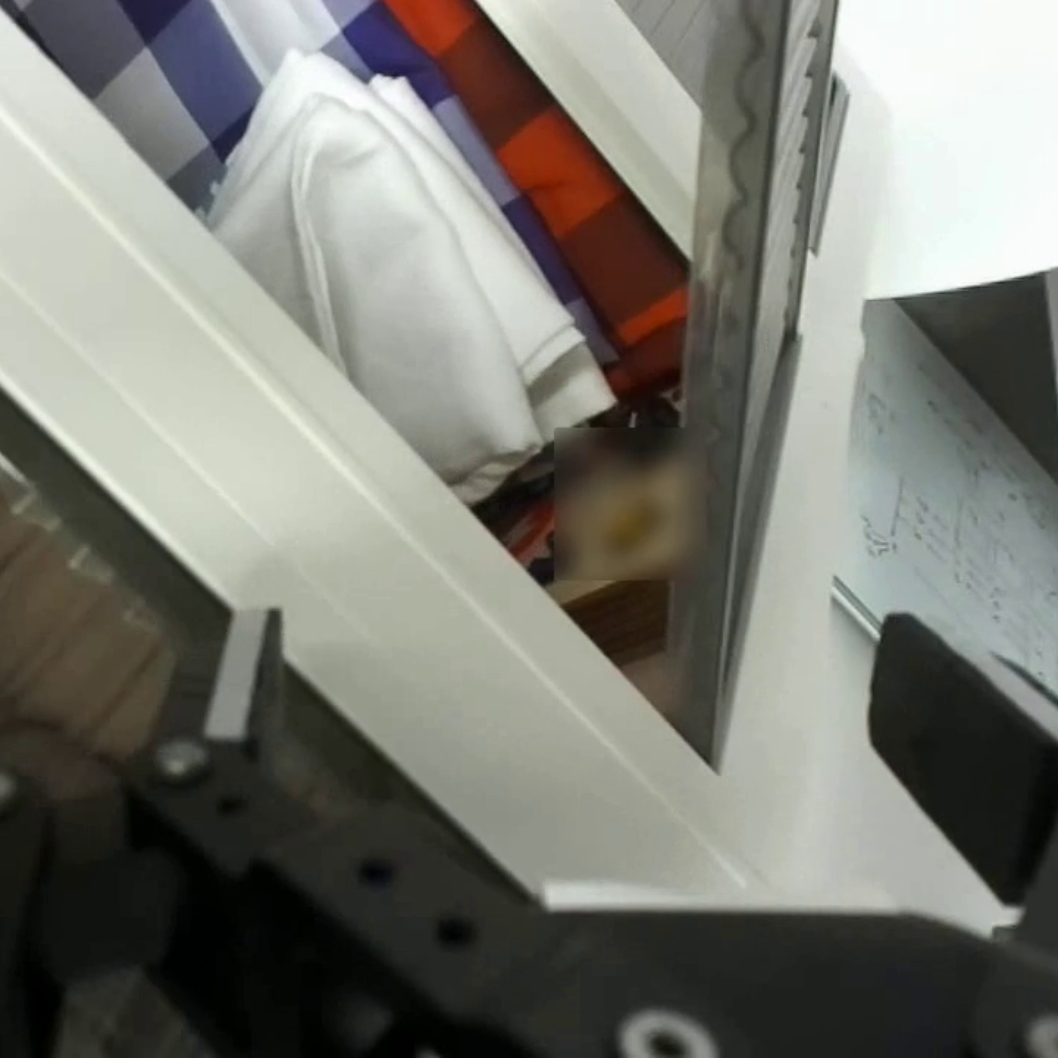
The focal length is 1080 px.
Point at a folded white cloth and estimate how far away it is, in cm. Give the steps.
Position in the image: (398, 265)
Endpoints: (262, 94), (528, 453)
Apparent span = sqrt((528 - 262)**2 + (453 - 94)**2) = 447 px
Physical span ~ 16.5 cm
Distance from the camera = focal length * physical span / apparent span = 1080 * 16.5 / 447 = 39.9 cm
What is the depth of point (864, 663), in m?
1.00
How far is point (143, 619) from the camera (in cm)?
17.0
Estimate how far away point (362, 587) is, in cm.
19.5
